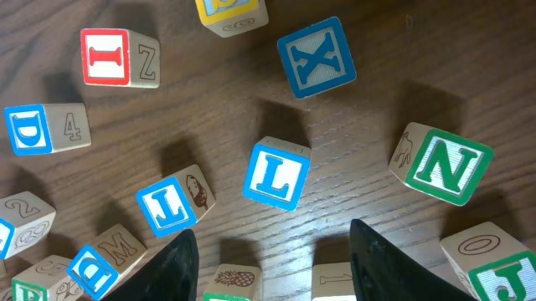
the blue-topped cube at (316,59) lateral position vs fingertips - Right by 1 inch
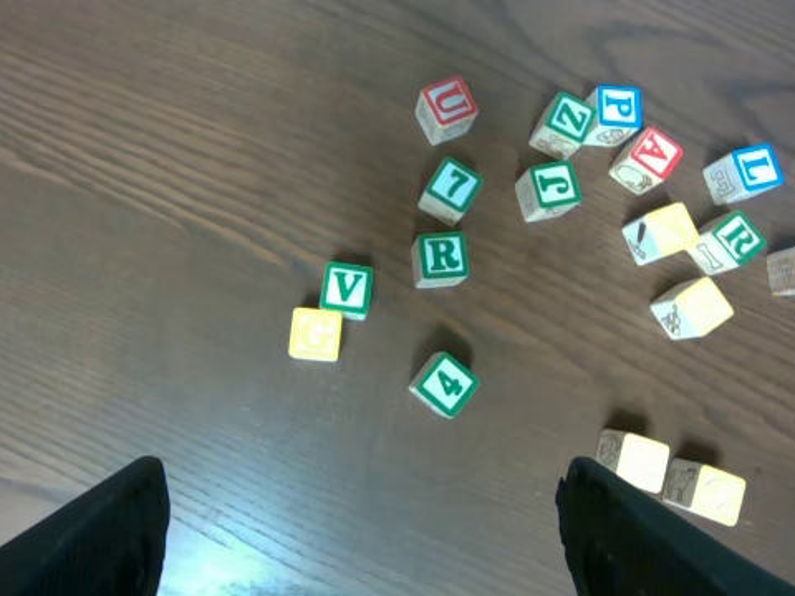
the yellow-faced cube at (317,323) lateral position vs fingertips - Left by 1 inch
